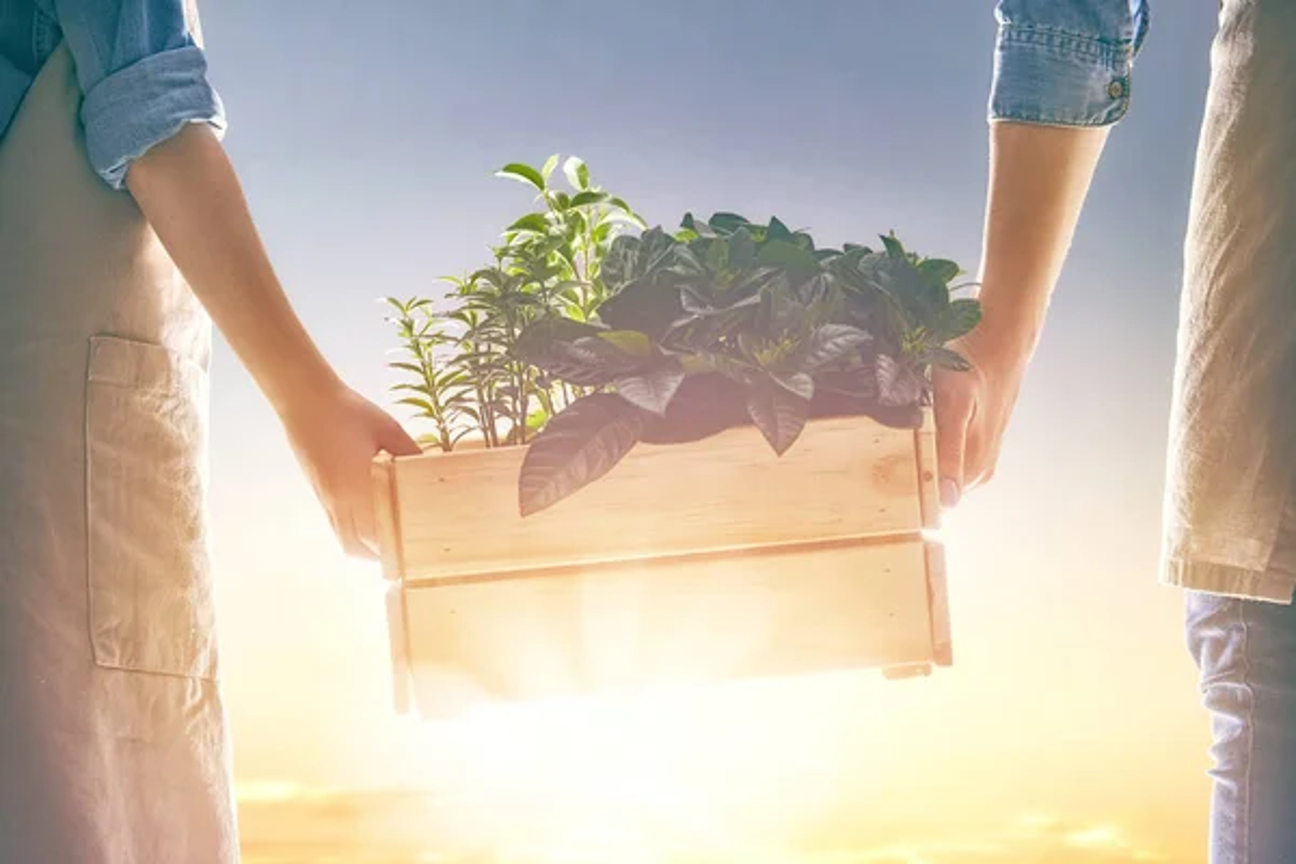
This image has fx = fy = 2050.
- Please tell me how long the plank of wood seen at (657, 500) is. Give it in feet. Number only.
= 1.2
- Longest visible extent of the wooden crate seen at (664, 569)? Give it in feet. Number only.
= 1.2
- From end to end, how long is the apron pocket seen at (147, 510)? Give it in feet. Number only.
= 0.7
